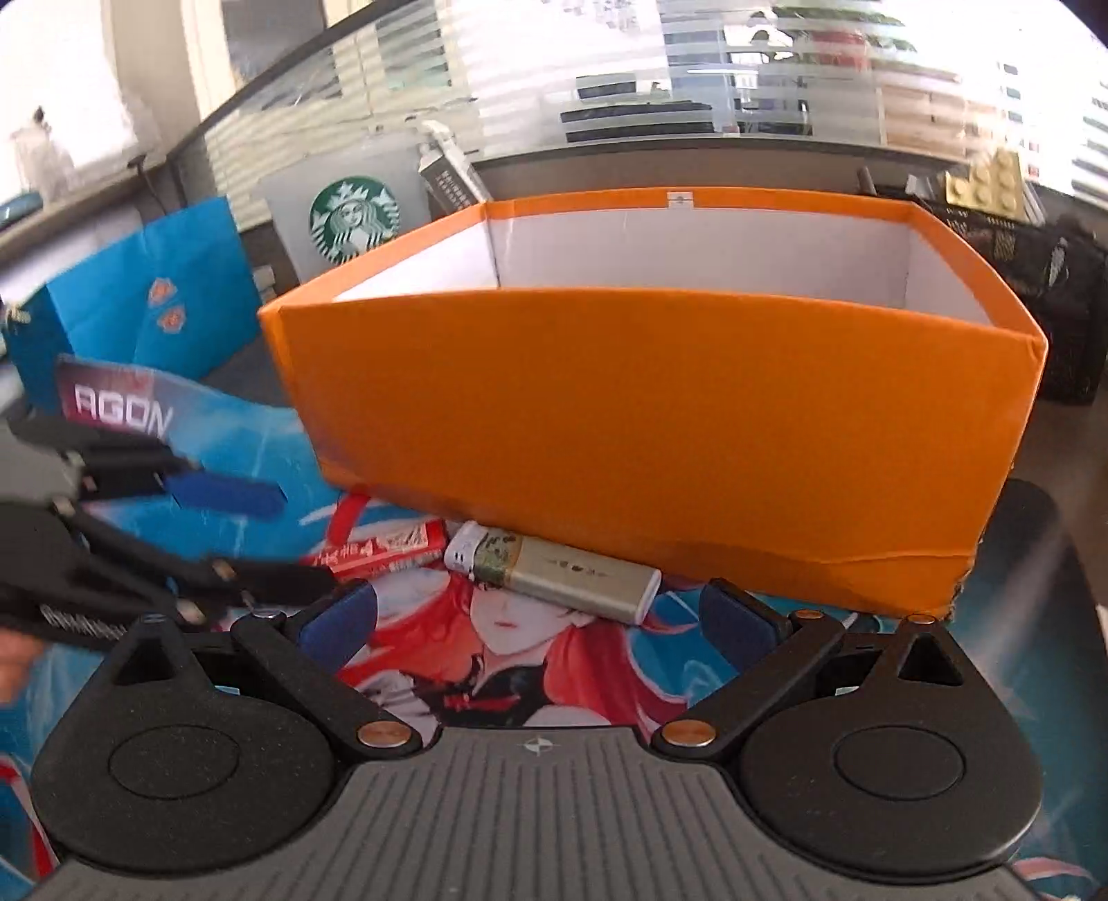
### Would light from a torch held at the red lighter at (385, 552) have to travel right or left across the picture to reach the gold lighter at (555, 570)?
Right.

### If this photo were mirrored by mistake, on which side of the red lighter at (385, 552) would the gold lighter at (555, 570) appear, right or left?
Left.

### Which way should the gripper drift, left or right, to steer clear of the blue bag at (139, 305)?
Right.

